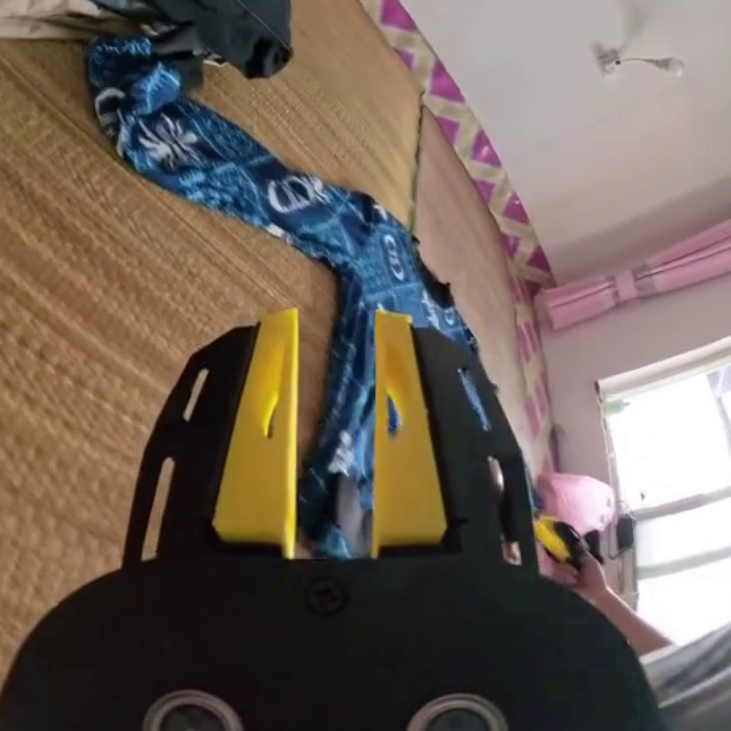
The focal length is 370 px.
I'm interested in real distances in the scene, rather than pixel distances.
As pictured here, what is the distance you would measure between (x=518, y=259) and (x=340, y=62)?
1.952 metres

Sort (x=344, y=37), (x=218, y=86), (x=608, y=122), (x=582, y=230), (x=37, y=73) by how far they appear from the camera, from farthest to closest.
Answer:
1. (x=582, y=230)
2. (x=608, y=122)
3. (x=344, y=37)
4. (x=218, y=86)
5. (x=37, y=73)

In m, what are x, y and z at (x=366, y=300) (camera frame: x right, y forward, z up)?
(0.003, 0.601, 0.104)

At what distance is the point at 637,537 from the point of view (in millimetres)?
1644

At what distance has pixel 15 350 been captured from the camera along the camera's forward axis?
0.202 metres

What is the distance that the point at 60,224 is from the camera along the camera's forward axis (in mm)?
238

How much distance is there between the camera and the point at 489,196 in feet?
6.797

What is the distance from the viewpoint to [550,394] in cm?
220.7

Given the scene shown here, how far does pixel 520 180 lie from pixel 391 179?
1.513 metres

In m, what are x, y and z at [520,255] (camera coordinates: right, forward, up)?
(1.079, 2.390, 0.726)

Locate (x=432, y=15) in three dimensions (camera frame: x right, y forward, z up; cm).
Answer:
(37.1, 128.5, 166.8)

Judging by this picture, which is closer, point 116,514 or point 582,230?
point 116,514

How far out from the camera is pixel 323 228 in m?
0.526

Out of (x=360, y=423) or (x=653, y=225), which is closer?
(x=360, y=423)

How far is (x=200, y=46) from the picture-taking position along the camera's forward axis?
33.8cm

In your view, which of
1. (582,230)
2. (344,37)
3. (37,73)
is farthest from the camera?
(582,230)

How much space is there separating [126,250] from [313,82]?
2.168 ft

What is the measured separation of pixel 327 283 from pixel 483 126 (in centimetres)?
183.8

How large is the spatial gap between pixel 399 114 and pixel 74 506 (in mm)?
1408

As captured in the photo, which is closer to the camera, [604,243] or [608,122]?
[608,122]

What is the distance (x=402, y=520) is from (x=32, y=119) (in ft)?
1.423

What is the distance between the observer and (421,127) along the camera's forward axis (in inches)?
53.73

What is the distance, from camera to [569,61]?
1335 millimetres
